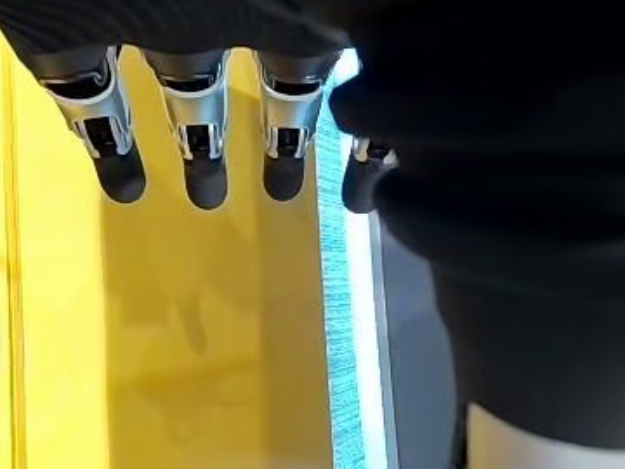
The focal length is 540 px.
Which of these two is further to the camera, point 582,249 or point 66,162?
point 66,162

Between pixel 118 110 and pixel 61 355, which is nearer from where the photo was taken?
pixel 118 110

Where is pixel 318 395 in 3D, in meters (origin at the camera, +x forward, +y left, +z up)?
(0.612, -0.008, -0.185)

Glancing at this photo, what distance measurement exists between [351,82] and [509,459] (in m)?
0.048

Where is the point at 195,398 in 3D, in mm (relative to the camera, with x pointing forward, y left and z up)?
(430, 97, -136)

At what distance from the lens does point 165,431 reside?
0.395 m

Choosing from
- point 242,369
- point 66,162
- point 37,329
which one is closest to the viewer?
point 37,329

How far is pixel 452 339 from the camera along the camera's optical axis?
0.069 meters

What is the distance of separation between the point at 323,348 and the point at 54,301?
370 mm

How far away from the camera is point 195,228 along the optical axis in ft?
1.555

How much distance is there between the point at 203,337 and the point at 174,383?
0.179ft

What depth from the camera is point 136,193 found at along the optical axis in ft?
0.566

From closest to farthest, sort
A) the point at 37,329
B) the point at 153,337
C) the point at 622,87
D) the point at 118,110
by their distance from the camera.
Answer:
the point at 622,87 < the point at 118,110 < the point at 37,329 < the point at 153,337

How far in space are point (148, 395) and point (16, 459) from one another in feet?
0.360

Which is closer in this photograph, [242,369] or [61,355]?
[61,355]

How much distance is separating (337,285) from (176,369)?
57.8 cm

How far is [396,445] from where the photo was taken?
977 mm

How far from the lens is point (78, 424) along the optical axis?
32.9cm

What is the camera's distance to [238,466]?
46.4cm

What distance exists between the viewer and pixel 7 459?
0.952ft

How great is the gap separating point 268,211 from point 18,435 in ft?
1.145

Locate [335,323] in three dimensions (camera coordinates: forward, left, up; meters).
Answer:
(0.951, -0.040, -0.157)

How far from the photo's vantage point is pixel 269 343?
544 mm
